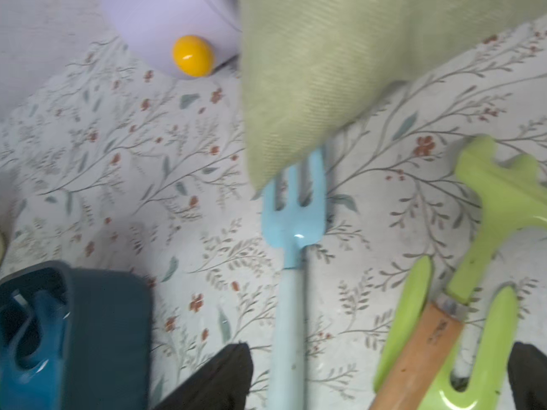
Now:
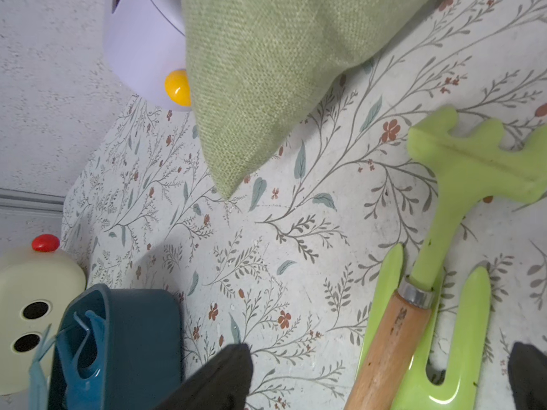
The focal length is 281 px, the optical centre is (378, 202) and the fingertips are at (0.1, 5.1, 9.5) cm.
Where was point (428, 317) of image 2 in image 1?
[461, 329]
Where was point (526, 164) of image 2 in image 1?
out of view
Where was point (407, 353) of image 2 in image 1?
[441, 362]
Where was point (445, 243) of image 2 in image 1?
[485, 262]
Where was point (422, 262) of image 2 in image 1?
[461, 278]
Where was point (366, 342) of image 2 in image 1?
[389, 347]
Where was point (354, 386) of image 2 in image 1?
[378, 390]
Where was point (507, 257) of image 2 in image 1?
[532, 280]
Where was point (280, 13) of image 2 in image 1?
[375, 22]
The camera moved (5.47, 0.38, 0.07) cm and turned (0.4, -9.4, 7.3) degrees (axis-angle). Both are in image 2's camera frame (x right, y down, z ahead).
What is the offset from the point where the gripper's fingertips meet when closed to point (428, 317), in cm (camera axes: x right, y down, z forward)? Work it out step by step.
Same point in image 1: (461, 329)
Lens distortion: small
Without the rotation = (461, 329) rotated by (-0.4, 9.4, -7.3) degrees = (532, 325)
Shift in x = 532 - 428 = 104 px
Pixels from centre = 532 - 378 = 154 px
Depth = (focal length * move right - pixels from centre * move ahead) / shift = (281 * 5.47 - 154 * 0.07) / 104 = (1537.07 - 10.78) / 104 = 1526.29 / 104 = 14.7 cm
Right of the camera ~ 2.6 cm
Down from the camera ~ 5.6 cm
Offset = (right, down, depth) - fingertips = (2.6, 5.6, 14.7) - (0.1, 5.1, 9.5) = (2.5, 0.5, 5.2) cm
Would closing now pinch that exact spot? no
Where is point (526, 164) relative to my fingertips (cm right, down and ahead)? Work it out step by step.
Same point in image 1: out of view, so can't triangulate
Depth by eye ~ 13.4 cm
Right of the camera = (x - centre x) * depth / focal length = (526 - 378) * 13.4 / 281 = 7.1 cm
Down from the camera = (y - centre y) * depth / focal length = (164 - 202) * 13.4 / 281 = -1.8 cm
Offset = (right, down, depth) - fingertips = (7.1, -1.8, 13.4) - (0.1, 5.1, 9.5) = (7.0, -6.9, 3.9) cm
Would closing now pinch that exact spot? no
